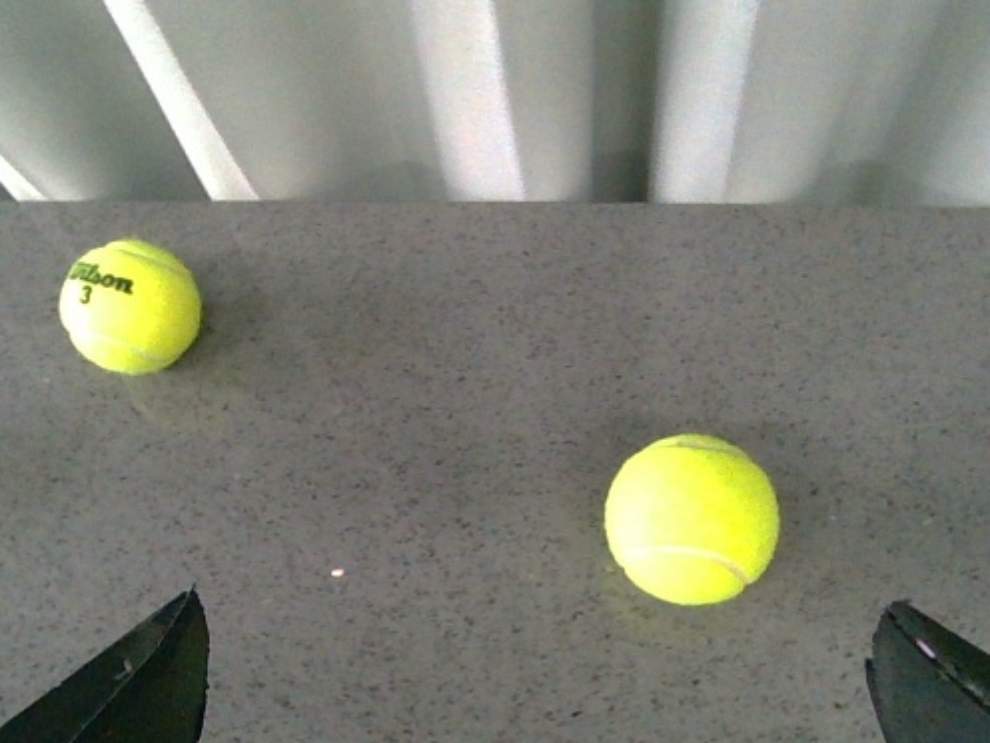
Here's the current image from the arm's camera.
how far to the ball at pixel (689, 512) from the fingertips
21.3 centimetres
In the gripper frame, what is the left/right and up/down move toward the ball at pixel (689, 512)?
right 7.8 centimetres, down 10.2 centimetres
